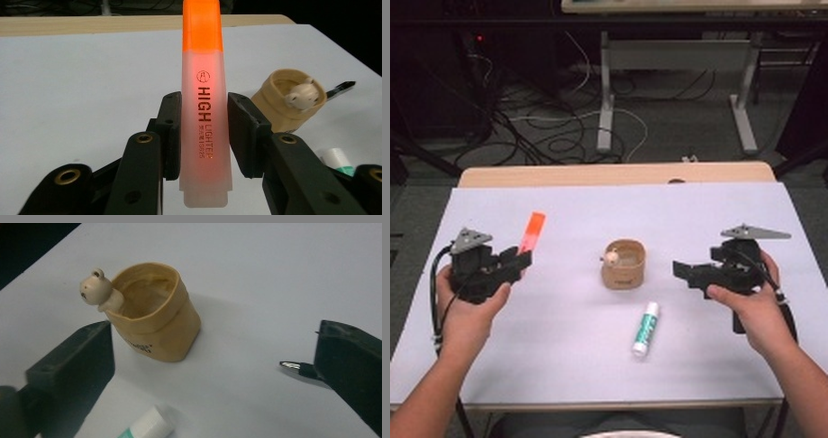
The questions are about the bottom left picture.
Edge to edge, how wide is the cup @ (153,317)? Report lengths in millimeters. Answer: approx. 70 mm
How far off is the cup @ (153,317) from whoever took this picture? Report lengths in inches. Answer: approx. 7.1 in
